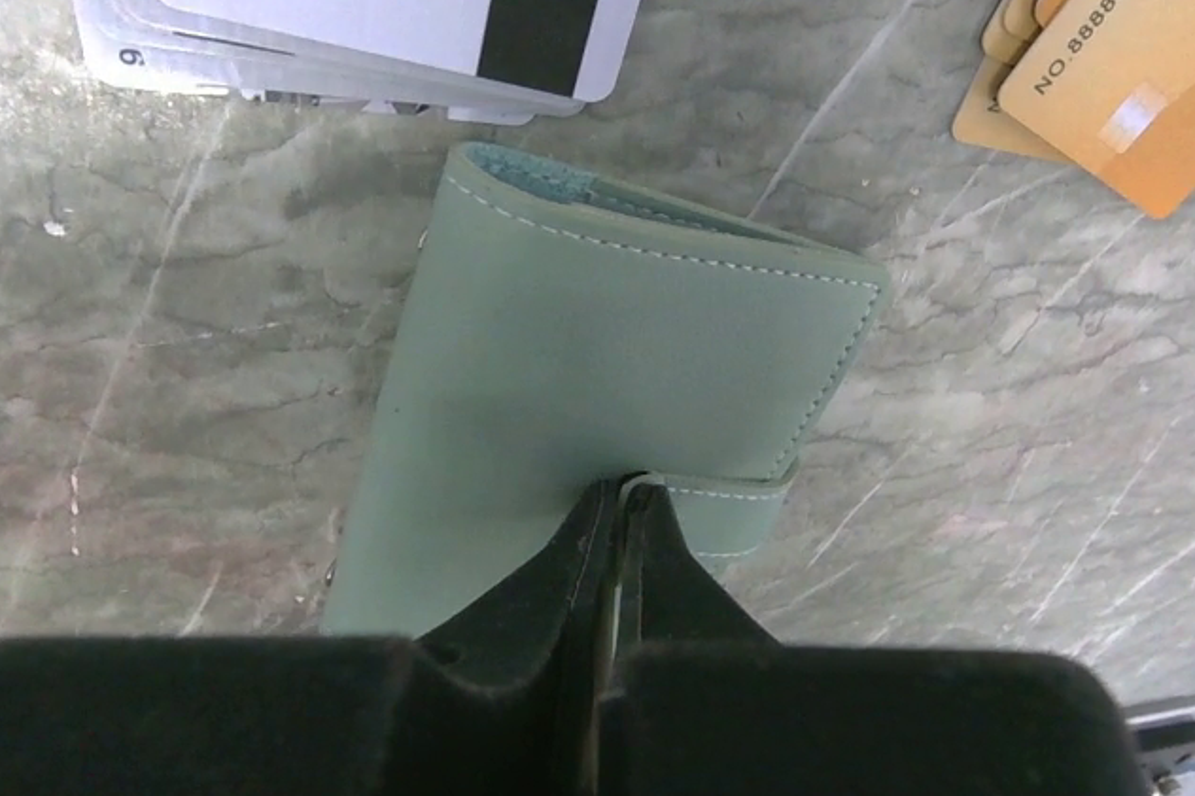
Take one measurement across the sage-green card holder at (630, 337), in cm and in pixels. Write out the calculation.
True size: about 7.5 cm
Edge pixels: (384, 380), (784, 496)
Apparent size = sqrt((784 - 384)^2 + (496 - 380)^2) = 416 px
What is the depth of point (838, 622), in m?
0.232
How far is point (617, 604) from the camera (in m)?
0.089
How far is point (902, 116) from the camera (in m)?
0.130
